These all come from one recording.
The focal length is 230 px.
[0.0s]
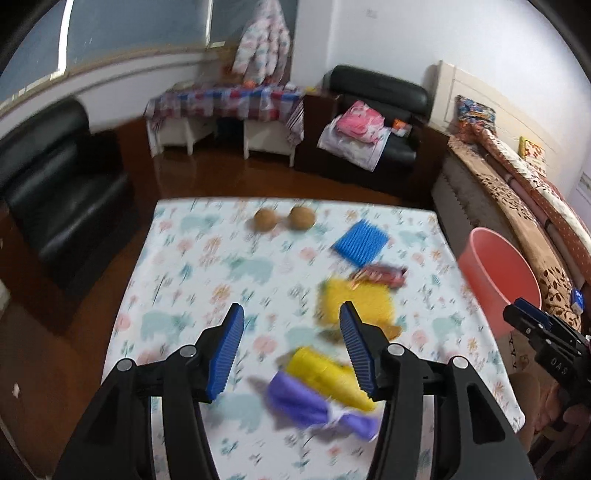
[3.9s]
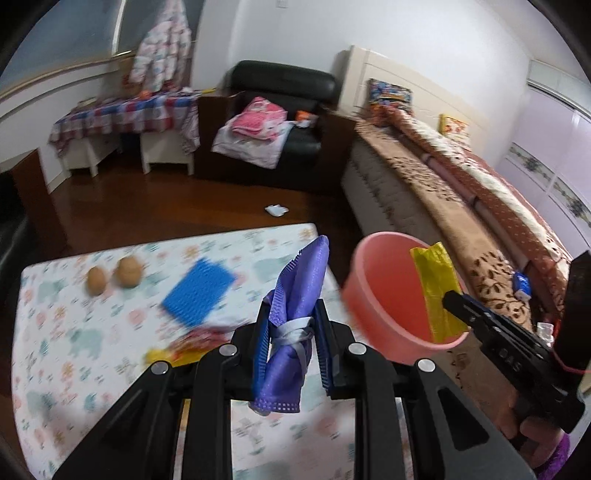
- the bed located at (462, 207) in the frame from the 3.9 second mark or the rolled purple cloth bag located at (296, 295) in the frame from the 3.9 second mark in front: the rolled purple cloth bag
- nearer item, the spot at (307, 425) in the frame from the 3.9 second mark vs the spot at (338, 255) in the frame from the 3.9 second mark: the spot at (307, 425) in the frame from the 3.9 second mark
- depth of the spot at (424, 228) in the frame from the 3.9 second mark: 653 millimeters
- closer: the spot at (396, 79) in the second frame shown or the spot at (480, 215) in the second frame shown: the spot at (480, 215) in the second frame shown
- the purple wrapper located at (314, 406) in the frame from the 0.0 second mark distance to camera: 152 millimeters
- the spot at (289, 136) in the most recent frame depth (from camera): 1191 millimeters
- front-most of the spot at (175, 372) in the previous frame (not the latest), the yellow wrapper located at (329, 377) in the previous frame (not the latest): the spot at (175, 372) in the previous frame (not the latest)
